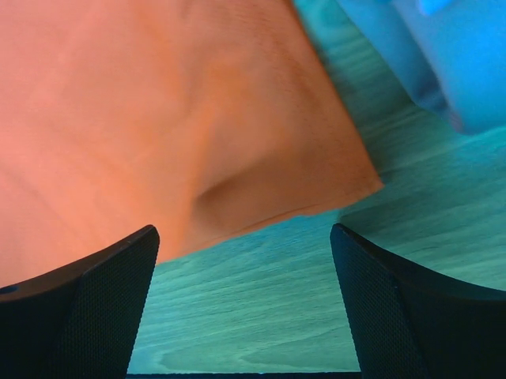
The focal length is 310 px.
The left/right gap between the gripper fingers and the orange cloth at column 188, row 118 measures 27 millimetres to the left.
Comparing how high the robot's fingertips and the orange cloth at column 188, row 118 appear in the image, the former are lower.
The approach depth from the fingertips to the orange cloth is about 46 millimetres.
